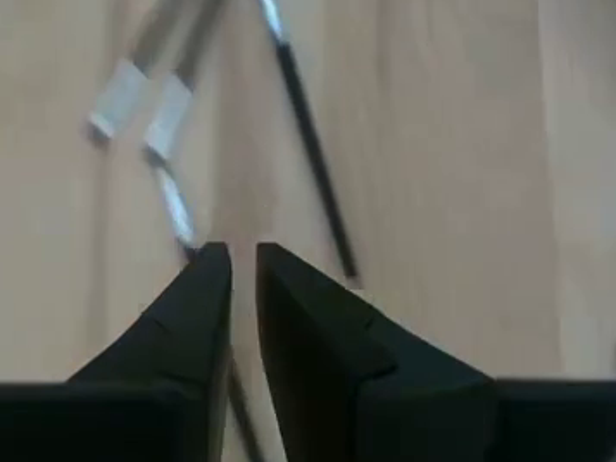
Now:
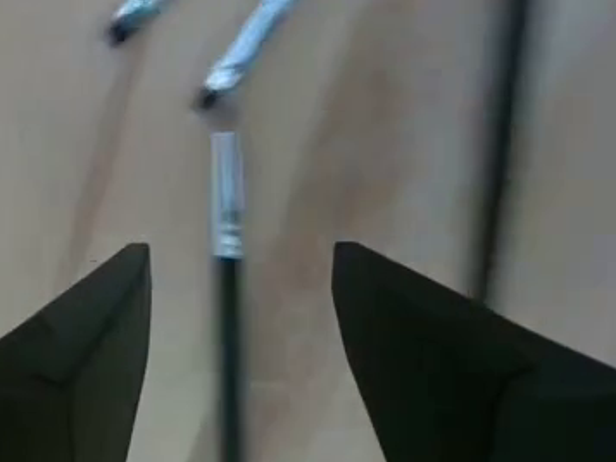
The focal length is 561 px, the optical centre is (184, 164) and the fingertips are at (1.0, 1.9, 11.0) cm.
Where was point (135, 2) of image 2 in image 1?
[99, 113]
